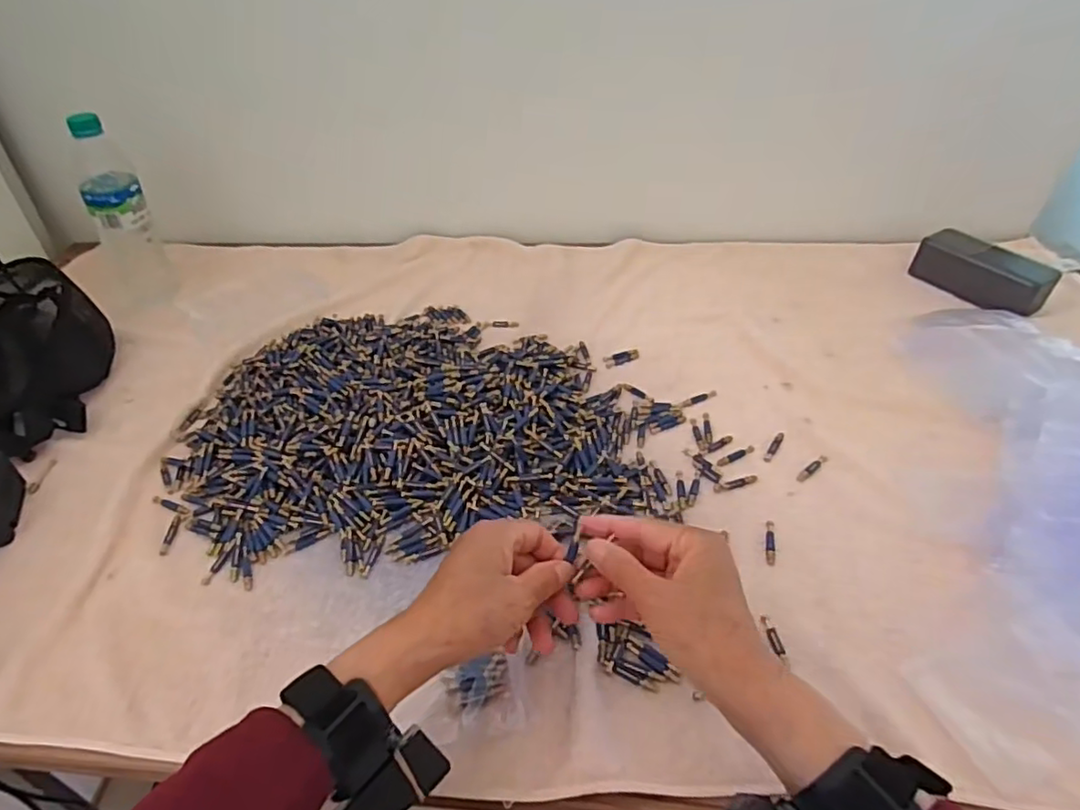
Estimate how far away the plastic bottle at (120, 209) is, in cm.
75.2
